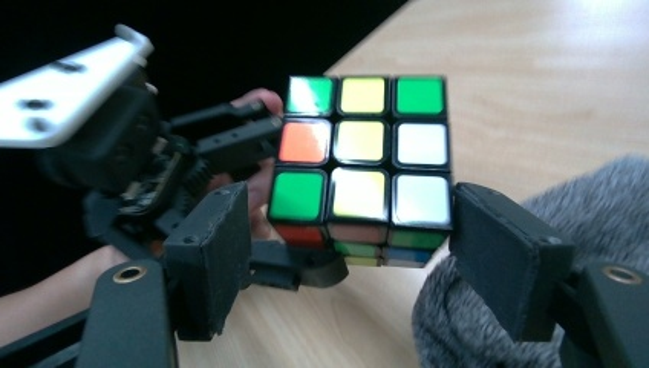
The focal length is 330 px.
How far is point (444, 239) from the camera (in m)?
0.091
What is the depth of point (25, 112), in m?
0.137
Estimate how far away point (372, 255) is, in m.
0.131
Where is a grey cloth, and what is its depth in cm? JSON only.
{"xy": [593, 207], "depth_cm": 15.5}
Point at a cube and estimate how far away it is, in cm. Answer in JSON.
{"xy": [358, 203], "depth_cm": 9.1}
